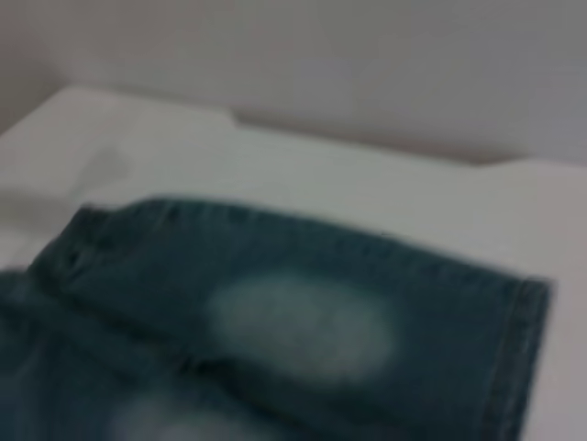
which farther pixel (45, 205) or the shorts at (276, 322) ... Pixel (45, 205)
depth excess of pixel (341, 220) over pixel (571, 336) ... 146 mm
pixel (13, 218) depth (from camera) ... 700 mm
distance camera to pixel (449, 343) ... 401 mm
